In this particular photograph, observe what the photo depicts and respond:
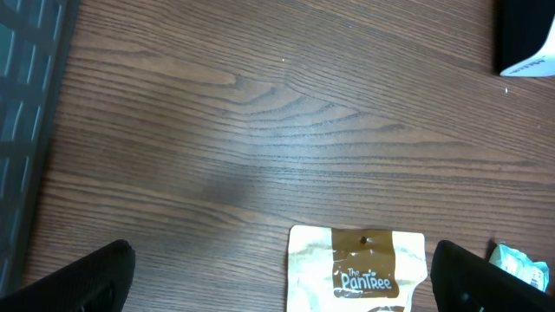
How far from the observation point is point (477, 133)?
1.070ft

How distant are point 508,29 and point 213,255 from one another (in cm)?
40.3

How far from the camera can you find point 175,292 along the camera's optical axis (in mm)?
260

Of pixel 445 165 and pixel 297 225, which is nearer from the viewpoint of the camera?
pixel 297 225

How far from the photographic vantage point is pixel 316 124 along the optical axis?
28.6 cm

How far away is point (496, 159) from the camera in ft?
1.09

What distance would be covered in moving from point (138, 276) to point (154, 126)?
0.14m

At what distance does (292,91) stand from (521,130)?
0.29 m

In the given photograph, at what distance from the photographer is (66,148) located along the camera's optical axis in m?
0.24

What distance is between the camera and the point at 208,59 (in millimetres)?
263

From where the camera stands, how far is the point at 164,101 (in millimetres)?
256

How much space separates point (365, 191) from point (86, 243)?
26.9cm

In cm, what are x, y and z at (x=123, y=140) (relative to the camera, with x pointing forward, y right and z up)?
(24.9, -13.7, 1.4)

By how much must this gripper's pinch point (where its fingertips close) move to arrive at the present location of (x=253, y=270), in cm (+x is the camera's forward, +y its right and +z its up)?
(18.0, -2.3, -7.8)

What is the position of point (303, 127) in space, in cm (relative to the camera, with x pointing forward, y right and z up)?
(28.3, 2.5, 2.9)

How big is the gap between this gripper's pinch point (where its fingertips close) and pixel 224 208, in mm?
181

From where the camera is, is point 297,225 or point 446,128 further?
point 446,128

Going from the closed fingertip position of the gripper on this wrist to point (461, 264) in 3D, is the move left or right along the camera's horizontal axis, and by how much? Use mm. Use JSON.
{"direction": "right", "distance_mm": 50}

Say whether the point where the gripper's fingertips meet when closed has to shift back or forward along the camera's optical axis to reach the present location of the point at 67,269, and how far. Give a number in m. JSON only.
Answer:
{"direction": "back", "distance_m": 0.023}

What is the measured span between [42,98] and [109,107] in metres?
0.05

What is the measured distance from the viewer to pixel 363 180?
0.977 feet

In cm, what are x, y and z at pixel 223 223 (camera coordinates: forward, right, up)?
(26.8, -5.2, -6.3)

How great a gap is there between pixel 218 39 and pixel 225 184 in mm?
137

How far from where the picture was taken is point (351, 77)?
0.960ft
